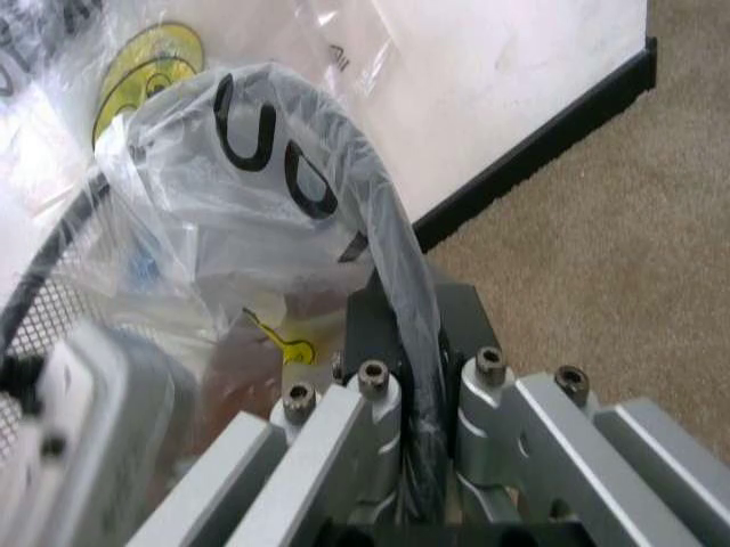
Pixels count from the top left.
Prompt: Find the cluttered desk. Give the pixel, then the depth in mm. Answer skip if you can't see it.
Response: skip

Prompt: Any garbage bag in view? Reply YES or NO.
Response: YES

